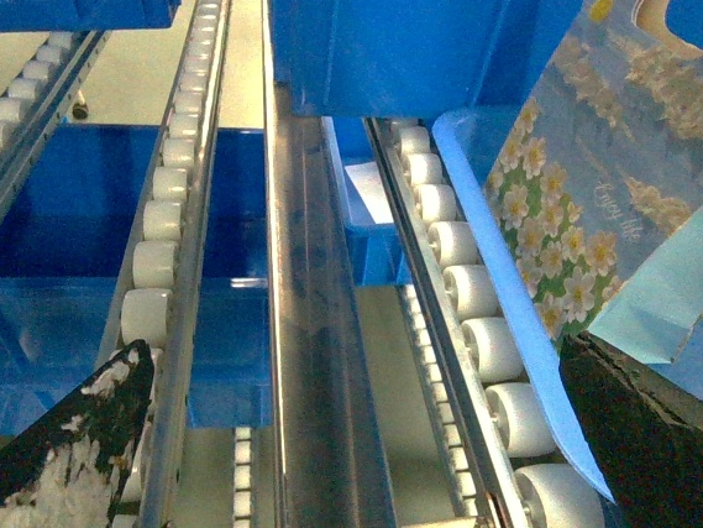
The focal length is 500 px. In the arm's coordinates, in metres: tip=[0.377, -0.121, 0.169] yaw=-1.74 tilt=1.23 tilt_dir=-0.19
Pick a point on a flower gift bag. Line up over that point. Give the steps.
Flower gift bag: pixel (594, 184)
Spot straight below the gripper: (338, 480)
Error right in the picture ≈ 0.108 m
Error up in the picture ≈ 0.103 m
Picture right, in the arm's axes = (cos(yaw), sin(yaw)) = (cos(-1.74), sin(-1.74)) = (-0.168, -0.986)
Picture up, in the arm's axes = (-sin(yaw), cos(yaw)) = (0.986, -0.168)
Move = error right × picture right + error up × picture up = 0.108 × (-0.168, -0.986) + 0.103 × (0.986, -0.168) = (0.083, -0.124) m
Goal = tip + move = (0.377, -0.121) + (0.083, -0.124) = (0.460, -0.245) m
Length of the move = √(0.083² + (-0.124)²) = 0.149 m
Lined up before the move (within 0.02 m)? 0.149 ≥ 0.02, so no
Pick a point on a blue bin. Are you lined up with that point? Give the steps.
Blue bin: pixel (424, 26)
Spot straight below the gripper: (338, 480)
Error right in the picture ≈ 0.058 m
Error up in the picture ≈ 0.243 m
Picture right, in the arm's axes = (cos(yaw), sin(yaw)) = (cos(-1.74), sin(-1.74)) = (-0.168, -0.986)
Picture up, in the arm's axes = (-sin(yaw), cos(yaw)) = (0.986, -0.168)
Move = error right × picture right + error up × picture up = 0.058 × (-0.168, -0.986) + 0.243 × (0.986, -0.168) = (0.230, -0.098) m
Goal = tip + move = (0.377, -0.121) + (0.230, -0.098) = (0.607, -0.219) m
Length of the move = √(0.230² + (-0.098)²) = 0.250 m
Lined up (within 0.02 m)? 0.250 ≥ 0.02, so no
